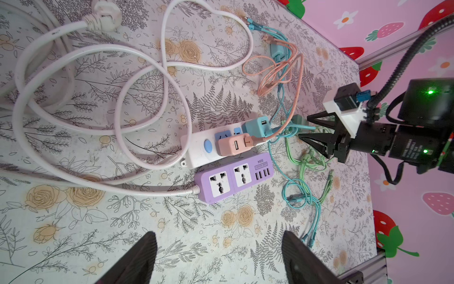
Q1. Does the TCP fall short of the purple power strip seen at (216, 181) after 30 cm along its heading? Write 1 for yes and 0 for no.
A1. 0

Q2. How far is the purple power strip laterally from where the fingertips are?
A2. 0.3 cm left

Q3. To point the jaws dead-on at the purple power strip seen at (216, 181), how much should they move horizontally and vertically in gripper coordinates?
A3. 0.3 cm left / 7.6 cm down

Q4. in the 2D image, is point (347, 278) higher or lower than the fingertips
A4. lower

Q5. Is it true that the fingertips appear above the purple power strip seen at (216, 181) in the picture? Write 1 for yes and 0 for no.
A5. 0

